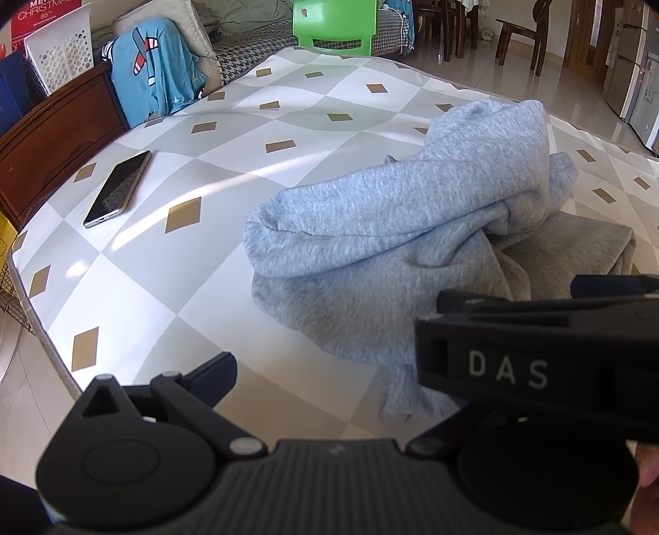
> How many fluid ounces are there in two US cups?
16 fluid ounces
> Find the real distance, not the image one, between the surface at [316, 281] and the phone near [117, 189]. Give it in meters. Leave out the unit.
0.36
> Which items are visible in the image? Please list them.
Grey cloth item, phone, patterned table, black gripper, green chair, white basket, blue fabric, wooden chair
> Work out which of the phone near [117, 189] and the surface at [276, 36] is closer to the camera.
phone near [117, 189]
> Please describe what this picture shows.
A black gripper marked with the letters DAS is held over a table with a diamond-patterned covering, on which a crumpled grey cloth item and a phone are lying, with a furnished room in the background.
